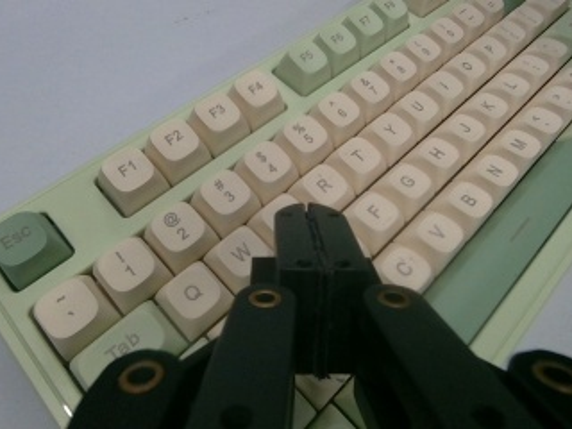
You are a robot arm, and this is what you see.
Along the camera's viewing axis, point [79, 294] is 105 millimeters out.
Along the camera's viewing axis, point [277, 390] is 50 millimeters out.
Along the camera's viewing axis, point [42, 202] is 124 millimeters out.
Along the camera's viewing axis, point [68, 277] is 114 millimeters out.
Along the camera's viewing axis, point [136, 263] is 112 millimeters out.
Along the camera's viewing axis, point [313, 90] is 163 millimeters out.
